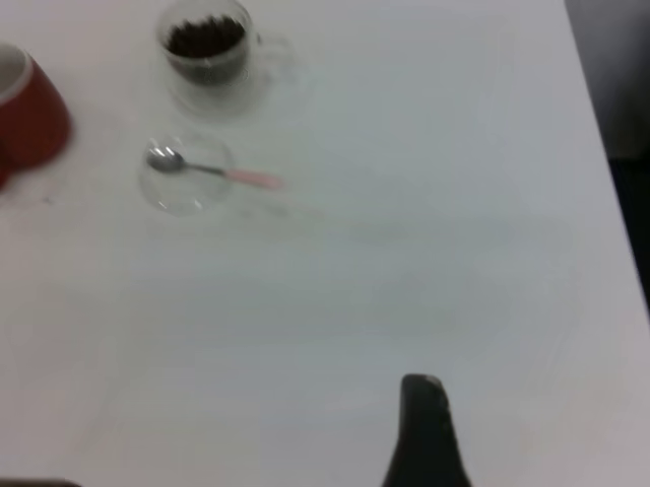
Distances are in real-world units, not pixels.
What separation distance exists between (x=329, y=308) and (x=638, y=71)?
2.311ft

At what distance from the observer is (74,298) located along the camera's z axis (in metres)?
0.52

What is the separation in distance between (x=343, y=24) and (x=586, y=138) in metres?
0.27

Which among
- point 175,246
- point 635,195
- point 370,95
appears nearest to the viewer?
point 175,246

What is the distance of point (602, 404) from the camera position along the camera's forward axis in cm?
46.2

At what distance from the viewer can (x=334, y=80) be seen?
626 mm

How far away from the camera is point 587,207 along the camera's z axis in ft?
1.79

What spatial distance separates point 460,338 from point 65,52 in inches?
19.52

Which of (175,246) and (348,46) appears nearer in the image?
(175,246)

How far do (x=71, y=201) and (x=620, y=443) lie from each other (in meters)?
0.49

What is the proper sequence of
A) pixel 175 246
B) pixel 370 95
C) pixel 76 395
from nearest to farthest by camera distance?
pixel 76 395, pixel 175 246, pixel 370 95

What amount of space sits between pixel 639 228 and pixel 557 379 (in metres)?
0.46

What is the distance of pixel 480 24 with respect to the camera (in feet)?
2.16

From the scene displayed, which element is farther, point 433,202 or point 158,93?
point 158,93

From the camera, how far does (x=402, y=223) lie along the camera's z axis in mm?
543

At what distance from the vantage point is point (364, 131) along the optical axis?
594mm

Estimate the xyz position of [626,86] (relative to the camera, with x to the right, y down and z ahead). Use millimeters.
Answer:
(471, -251, 960)

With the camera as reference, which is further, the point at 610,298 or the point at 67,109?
the point at 67,109

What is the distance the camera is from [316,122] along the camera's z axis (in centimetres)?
60.0

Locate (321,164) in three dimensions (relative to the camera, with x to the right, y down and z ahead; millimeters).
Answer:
(2, -79, 576)

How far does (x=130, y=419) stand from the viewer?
1.537 feet

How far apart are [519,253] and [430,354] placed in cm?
12.1

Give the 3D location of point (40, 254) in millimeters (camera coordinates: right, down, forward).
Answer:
(-241, 4, 538)
